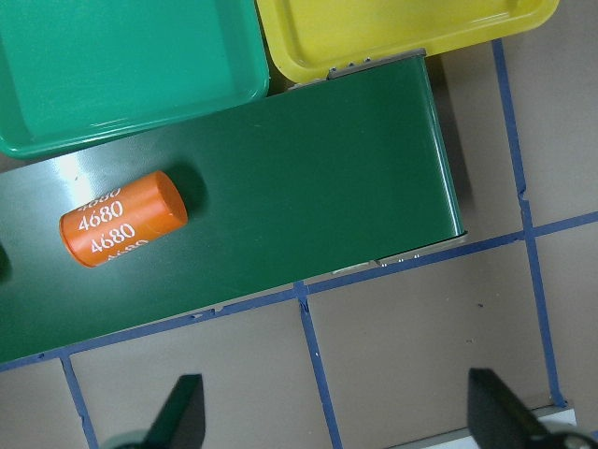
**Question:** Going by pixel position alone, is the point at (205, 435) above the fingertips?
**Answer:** no

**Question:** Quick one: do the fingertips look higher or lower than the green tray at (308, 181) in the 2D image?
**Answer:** lower

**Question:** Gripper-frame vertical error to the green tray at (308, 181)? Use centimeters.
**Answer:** up by 7.0

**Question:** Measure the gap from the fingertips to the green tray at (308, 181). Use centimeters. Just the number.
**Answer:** 21.1

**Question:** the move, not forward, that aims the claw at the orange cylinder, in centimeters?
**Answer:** left by 13.0; up by 4.9

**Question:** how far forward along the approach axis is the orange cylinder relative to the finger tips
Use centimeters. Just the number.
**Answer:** 16.9

